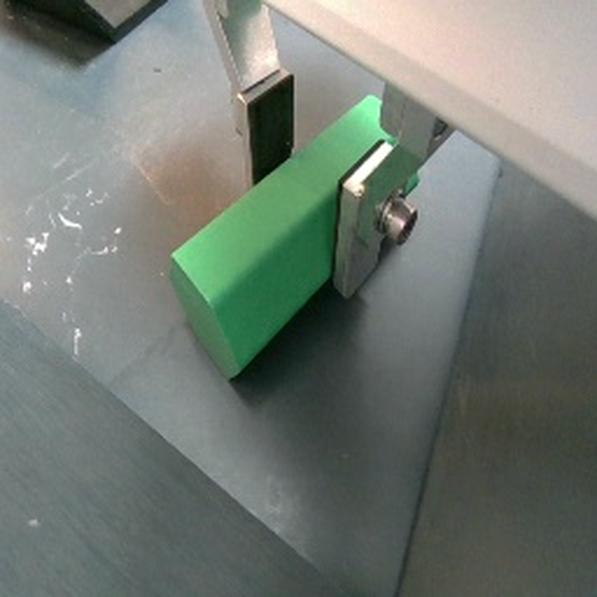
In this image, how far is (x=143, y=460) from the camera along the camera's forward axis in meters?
0.105

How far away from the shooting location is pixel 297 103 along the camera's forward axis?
214 millimetres

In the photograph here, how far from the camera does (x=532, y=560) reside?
0.079 metres

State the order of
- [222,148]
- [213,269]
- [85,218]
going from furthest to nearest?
1. [222,148]
2. [85,218]
3. [213,269]

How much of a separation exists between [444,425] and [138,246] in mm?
138

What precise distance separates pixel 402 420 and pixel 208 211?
0.368 ft

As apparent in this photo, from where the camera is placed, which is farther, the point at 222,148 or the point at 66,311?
the point at 222,148

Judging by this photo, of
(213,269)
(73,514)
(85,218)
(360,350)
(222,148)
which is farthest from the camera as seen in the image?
(222,148)

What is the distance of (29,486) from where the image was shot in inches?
3.35

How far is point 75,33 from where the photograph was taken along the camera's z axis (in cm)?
25.2

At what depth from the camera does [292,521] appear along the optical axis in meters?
0.114

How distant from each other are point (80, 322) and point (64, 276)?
2.3 centimetres

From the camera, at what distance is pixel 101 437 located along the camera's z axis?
0.347 ft

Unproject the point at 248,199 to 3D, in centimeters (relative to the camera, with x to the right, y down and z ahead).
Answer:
(-1.6, -2.7, 13.3)

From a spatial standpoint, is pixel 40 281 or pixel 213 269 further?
pixel 40 281

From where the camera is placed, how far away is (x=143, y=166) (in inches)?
7.48

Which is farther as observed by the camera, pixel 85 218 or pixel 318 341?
pixel 85 218

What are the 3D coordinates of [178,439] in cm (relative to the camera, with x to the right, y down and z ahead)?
(-4.0, 3.7, 12.7)

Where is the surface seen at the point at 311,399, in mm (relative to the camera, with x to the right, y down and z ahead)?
(7, 28, 133)

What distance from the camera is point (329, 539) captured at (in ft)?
0.367

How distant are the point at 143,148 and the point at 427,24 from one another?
0.556ft

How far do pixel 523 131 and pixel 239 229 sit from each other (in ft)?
0.289
